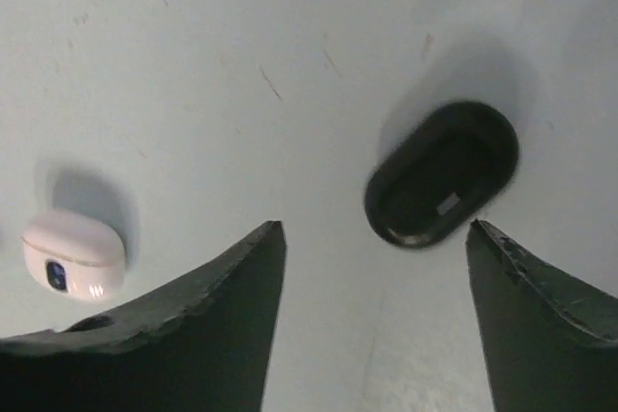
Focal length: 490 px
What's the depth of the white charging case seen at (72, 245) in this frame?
roughly 240 mm

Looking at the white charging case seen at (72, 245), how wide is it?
roughly 52 mm

